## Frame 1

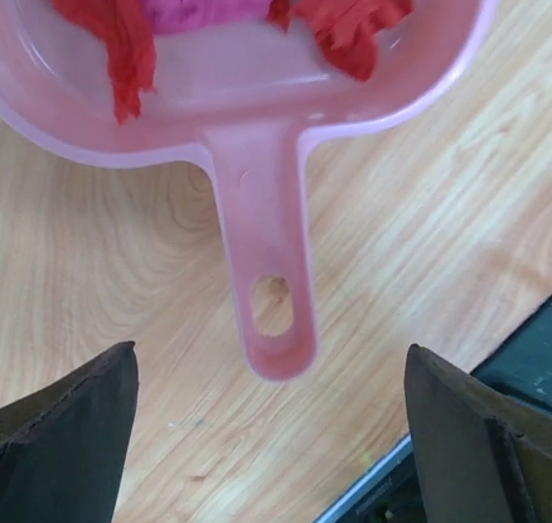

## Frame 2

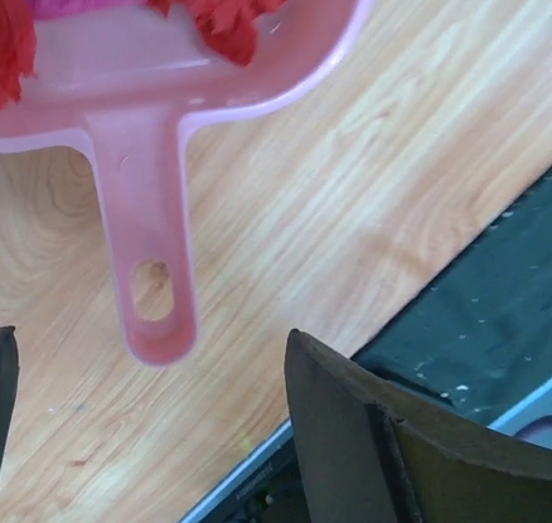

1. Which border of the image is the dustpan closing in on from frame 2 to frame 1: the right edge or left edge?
Right edge
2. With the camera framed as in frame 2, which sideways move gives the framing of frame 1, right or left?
Left
